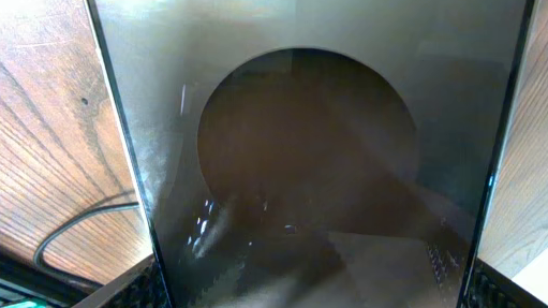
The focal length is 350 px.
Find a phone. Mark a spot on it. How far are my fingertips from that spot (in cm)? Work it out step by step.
Where the fingertips would meet: pixel (320, 274), depth: about 9.5 cm
Phone: pixel (312, 74), depth: about 7.2 cm
Ahead = object depth - fingertip depth = 7.2 - 9.5 = -2.3 cm
Right of the fingertips: about -0.1 cm
Down from the fingertips: about -4.9 cm
Total distance = sqrt(ahead^2 + right^2 + down^2) = sqrt((-2.3)^2 + (-0.1)^2 + (-4.9)^2) = 5.4 cm
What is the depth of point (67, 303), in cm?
36.7
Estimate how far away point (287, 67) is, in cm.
7.2
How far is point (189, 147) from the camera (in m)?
0.080
